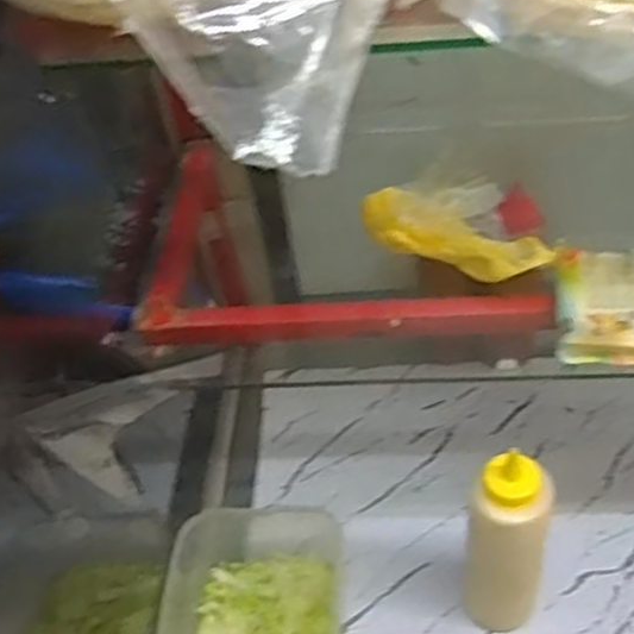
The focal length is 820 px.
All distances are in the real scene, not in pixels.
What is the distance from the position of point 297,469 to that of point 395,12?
1.621 ft

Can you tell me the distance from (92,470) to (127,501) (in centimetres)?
9.6

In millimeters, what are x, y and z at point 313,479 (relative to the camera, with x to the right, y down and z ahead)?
(-4, 160, 789)

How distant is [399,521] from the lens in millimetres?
733

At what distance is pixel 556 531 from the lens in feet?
2.339

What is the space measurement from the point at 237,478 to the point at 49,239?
64.5 cm

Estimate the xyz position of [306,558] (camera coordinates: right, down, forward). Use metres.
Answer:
(-0.010, 0.211, 0.697)

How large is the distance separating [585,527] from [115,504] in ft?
3.491

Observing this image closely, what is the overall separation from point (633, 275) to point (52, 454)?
1.204m

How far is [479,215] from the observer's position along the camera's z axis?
614 millimetres

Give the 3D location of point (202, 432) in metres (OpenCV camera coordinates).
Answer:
(-0.113, 0.116, 0.816)

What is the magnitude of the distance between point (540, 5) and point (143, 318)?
34.5 centimetres

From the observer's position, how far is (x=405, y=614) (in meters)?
0.669

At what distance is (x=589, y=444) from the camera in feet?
2.537

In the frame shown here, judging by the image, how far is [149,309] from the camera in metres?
0.601

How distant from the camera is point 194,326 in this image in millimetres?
599

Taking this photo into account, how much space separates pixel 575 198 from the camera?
693 millimetres

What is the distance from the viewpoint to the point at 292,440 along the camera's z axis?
827 mm
